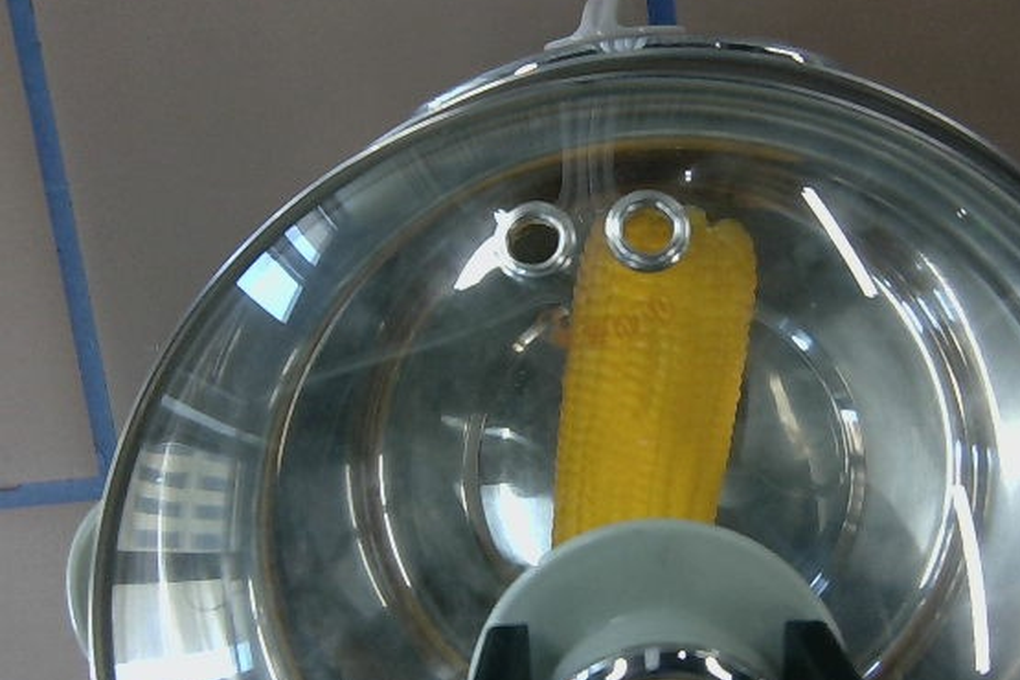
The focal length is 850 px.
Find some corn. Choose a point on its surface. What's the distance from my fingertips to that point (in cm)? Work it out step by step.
Where the fingertips would meet: at (656, 668), depth ≈ 16.0 cm
Corn: at (658, 337), depth ≈ 22.6 cm
Ahead = object depth - fingertip depth = 22.6 - 16.0 = 6.6 cm
Right of the fingertips ≈ 0.5 cm
Down from the fingertips ≈ -6.3 cm
Distance = √(ahead² + right² + down²) = √(6.6² + 0.5² + (-6.3)²) = 9.1 cm
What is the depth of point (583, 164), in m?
0.22
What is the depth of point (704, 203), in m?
0.23
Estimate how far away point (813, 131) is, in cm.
19.9
